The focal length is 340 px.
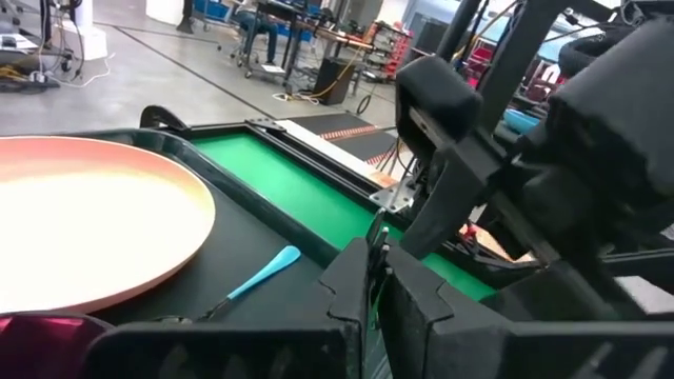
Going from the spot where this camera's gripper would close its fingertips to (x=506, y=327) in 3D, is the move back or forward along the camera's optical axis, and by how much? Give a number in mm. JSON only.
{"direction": "back", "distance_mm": 74}

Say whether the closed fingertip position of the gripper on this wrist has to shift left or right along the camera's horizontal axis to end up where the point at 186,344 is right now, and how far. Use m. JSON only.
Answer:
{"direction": "left", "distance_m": 0.026}

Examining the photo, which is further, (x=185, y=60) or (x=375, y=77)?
(x=375, y=77)

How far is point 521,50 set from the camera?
1.212ft

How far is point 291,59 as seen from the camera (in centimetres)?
425.8

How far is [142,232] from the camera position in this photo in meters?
0.323

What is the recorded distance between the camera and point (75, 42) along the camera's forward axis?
2740 mm

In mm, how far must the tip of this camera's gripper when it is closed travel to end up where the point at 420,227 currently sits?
51

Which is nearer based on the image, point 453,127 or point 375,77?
point 453,127

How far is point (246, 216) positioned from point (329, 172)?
7.63 inches

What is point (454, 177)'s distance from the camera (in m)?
0.150

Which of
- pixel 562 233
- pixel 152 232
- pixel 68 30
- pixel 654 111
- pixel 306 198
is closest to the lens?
pixel 654 111

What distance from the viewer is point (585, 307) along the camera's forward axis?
0.118 metres

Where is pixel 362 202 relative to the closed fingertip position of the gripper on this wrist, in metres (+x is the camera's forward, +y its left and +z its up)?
(0.421, -0.025, 0.003)

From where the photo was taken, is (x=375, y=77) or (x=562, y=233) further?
(x=375, y=77)

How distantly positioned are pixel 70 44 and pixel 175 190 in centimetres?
329.6

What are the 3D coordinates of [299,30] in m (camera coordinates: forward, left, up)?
(4.093, 0.486, 1.958)

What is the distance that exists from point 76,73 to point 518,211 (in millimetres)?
3417

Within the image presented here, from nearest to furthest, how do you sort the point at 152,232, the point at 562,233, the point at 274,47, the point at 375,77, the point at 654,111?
the point at 654,111
the point at 562,233
the point at 152,232
the point at 274,47
the point at 375,77

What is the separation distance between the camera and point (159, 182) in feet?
1.264

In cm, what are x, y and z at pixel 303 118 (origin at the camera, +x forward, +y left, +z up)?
(340.2, 36.0, 73.8)

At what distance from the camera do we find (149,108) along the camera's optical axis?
0.524 meters

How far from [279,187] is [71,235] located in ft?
0.844

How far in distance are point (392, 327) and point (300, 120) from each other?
3.346 metres

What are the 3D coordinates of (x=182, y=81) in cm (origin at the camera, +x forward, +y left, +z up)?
(330.6, 153.3, 108.1)

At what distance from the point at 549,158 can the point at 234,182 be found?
369 mm

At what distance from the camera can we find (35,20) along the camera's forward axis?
2.743 m
